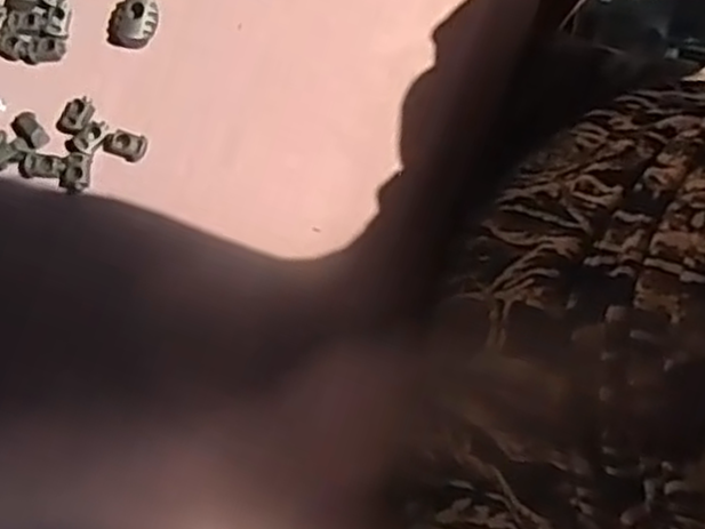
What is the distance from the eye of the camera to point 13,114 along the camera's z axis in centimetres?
33.2

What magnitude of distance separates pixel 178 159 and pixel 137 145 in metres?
0.018

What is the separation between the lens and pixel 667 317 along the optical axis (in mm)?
274

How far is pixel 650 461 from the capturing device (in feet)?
0.886

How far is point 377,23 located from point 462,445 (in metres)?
0.180

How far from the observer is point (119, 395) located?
340 mm

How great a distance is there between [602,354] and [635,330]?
0.051 ft

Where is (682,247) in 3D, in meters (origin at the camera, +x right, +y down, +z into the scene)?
(0.108, -0.006, 0.286)

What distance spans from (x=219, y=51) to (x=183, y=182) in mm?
60

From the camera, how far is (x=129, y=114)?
33.4 centimetres

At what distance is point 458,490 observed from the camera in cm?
34.4

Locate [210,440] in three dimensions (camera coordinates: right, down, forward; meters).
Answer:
(-0.061, 0.075, 0.351)

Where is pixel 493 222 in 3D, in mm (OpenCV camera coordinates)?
(60, -19, 372)

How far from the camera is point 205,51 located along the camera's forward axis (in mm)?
347

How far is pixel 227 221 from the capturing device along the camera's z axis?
0.331m

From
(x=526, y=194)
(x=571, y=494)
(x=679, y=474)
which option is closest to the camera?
(x=679, y=474)

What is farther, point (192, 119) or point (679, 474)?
point (192, 119)

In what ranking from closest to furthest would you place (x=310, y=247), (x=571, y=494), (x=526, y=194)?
(x=571, y=494) < (x=310, y=247) < (x=526, y=194)

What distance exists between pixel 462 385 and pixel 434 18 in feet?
0.509

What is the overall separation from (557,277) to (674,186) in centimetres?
5.1

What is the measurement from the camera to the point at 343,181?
0.339m
